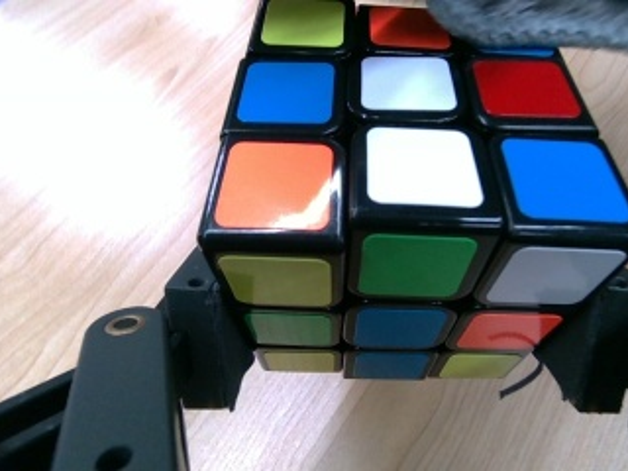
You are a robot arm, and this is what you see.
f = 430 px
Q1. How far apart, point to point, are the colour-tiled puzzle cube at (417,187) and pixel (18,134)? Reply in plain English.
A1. Close to 0.301 metres.

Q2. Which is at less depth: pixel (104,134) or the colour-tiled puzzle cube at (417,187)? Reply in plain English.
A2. The colour-tiled puzzle cube at (417,187) sits closer.

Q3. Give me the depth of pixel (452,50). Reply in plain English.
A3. About 0.065 metres from the camera.

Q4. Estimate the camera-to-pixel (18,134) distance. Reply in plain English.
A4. Roughly 0.273 metres from the viewpoint.

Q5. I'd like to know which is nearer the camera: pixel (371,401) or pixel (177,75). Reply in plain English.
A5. Pixel (371,401) is closer.

